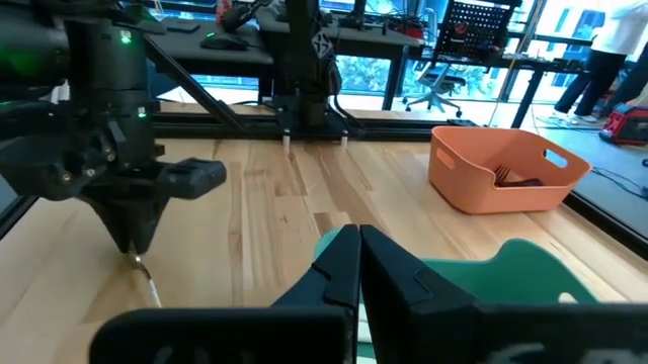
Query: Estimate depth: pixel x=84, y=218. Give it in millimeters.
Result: 357 mm.
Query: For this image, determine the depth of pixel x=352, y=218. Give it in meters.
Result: About 0.419 m from the camera.
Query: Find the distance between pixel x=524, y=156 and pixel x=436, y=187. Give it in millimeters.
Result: Estimated: 187 mm.
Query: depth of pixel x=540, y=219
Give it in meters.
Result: Close to 0.468 m.
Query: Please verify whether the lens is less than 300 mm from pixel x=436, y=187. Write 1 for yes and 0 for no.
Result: 0
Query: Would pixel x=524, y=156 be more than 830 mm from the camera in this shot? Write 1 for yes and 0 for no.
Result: 0
